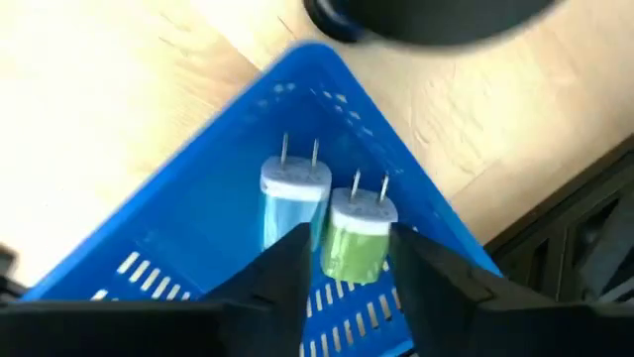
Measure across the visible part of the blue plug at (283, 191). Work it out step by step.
Real size ≈ 2.8 cm
Opposite edges: (260, 190), (328, 193)
Size in the image = sqrt((328 - 260)^2 + (193 - 190)^2) = 68 px
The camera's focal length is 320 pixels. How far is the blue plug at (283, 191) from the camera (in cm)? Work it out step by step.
Depth = focal length * real size / size in the image = 320 * 2.8 / 68 = 13.2 cm
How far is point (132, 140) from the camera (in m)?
0.155
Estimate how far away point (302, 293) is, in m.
0.084
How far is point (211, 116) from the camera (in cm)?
15.1
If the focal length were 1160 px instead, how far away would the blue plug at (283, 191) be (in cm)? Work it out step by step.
Depth = focal length * real size / size in the image = 1160 * 2.8 / 68 = 47.8 cm
